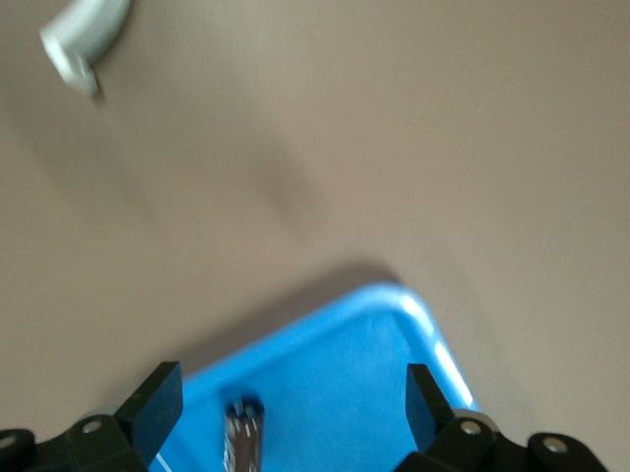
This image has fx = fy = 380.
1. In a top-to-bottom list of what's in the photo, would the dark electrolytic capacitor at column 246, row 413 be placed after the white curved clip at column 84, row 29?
yes
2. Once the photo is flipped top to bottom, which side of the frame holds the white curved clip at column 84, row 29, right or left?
left
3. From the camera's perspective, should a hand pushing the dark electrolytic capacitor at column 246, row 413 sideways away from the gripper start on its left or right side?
right
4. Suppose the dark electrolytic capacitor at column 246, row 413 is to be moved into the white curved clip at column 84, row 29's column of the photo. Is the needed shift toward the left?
yes
